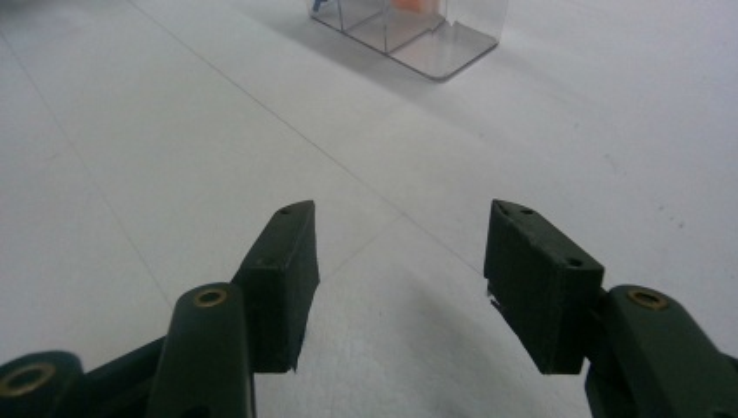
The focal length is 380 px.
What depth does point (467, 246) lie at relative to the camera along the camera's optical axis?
0.149 m

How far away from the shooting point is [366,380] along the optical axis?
4.82 inches

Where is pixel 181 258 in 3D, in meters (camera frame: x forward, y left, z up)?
(0.156, 0.077, -0.021)

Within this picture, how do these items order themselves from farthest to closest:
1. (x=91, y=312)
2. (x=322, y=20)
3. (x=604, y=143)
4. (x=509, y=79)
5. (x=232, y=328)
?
(x=322, y=20)
(x=509, y=79)
(x=604, y=143)
(x=91, y=312)
(x=232, y=328)

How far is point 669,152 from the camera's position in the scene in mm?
169

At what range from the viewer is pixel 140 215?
0.565 ft

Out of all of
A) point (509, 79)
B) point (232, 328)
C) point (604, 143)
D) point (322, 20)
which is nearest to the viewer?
point (232, 328)

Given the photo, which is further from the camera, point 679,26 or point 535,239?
point 679,26

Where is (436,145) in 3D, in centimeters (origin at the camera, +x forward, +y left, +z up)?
(18.3, -3.3, 3.0)

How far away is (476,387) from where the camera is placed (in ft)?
0.390

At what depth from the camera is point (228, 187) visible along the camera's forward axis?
178 millimetres

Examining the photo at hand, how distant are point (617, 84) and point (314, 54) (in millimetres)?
174

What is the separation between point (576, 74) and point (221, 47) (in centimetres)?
22.2

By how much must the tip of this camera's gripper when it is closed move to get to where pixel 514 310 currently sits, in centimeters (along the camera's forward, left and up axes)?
(-2.7, -2.4, -1.7)

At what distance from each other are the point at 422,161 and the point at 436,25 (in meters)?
0.075

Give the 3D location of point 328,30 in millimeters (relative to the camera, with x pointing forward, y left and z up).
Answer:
(257, 27, 121)

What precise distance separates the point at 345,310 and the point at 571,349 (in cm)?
8.1

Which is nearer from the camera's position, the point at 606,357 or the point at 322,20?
the point at 606,357

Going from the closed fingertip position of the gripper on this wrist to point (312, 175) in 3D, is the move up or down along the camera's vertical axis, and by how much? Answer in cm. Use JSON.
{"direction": "up", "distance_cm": 2.2}

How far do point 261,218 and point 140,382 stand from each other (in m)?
0.108

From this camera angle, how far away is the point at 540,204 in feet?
0.517

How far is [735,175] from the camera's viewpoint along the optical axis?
0.524 ft

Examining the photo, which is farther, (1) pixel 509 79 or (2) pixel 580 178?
(1) pixel 509 79

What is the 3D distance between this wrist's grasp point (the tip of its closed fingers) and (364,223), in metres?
0.048

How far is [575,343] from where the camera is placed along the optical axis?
7.1 cm

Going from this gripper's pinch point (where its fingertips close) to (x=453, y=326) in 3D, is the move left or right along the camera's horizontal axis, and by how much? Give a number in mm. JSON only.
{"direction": "right", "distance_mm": 21}

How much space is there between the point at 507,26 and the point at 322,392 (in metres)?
0.236
